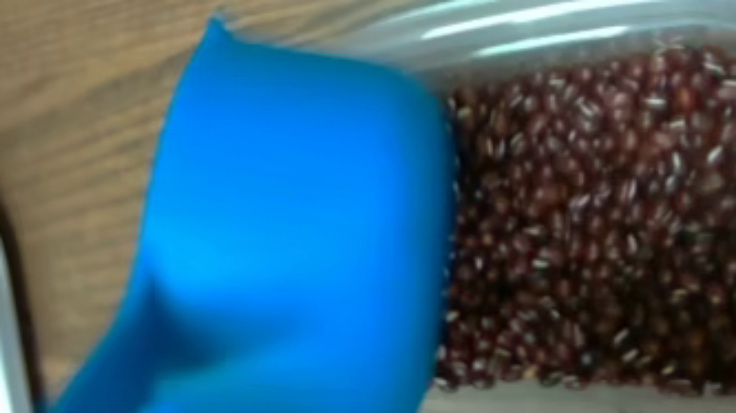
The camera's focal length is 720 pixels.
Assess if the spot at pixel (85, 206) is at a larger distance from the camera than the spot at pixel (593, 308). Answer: yes
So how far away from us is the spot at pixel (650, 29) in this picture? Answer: 16.6cm
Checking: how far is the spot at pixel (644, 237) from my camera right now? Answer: 19.5cm
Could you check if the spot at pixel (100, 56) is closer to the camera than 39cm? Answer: yes
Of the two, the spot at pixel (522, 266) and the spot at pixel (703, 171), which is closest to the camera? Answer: the spot at pixel (703, 171)
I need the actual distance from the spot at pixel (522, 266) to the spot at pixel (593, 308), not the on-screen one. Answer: 2.3cm
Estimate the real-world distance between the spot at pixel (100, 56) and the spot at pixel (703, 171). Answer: 22.5cm
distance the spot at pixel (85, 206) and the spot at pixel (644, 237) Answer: 21.9cm
